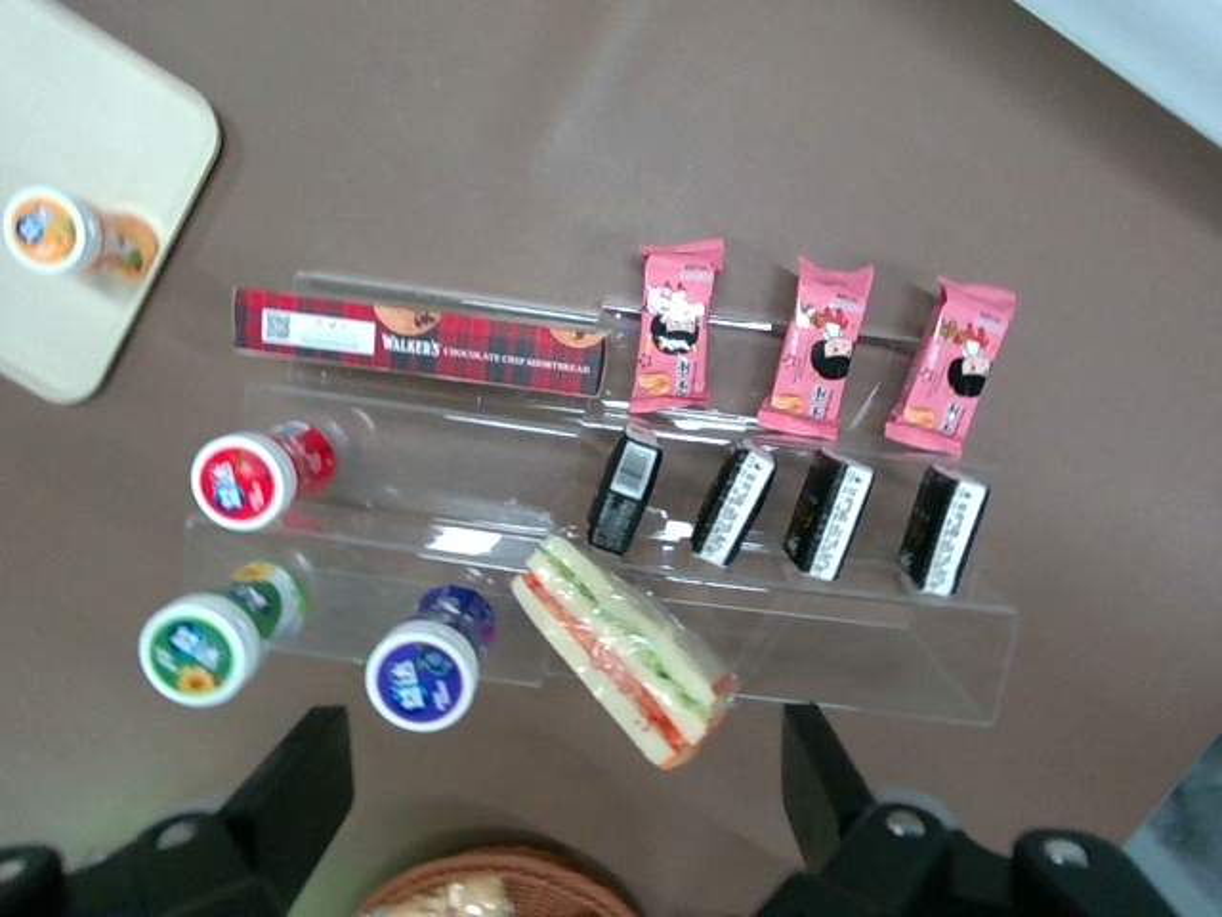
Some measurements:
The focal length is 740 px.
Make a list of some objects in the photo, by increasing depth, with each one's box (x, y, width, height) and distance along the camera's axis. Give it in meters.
wrapped sandwich: [512, 535, 225, 235], 0.370 m
white plastic bottle: [139, 562, 167, 145], 0.373 m
white plastic bottle: [365, 585, 130, 149], 0.373 m
white plastic bottle: [191, 420, 149, 111], 0.421 m
small black box: [785, 451, 89, 130], 0.446 m
small black box: [899, 466, 90, 130], 0.447 m
small black box: [691, 439, 84, 126], 0.449 m
small black box: [588, 424, 75, 132], 0.450 m
red plaid cookie box: [233, 288, 374, 109], 0.467 m
pink snack packet: [630, 239, 94, 176], 0.504 m
pink snack packet: [758, 258, 116, 183], 0.506 m
pink snack packet: [886, 277, 132, 180], 0.507 m
white tray: [0, 0, 220, 403], 0.550 m
clear acrylic display stand: [187, 275, 831, 449], 0.588 m

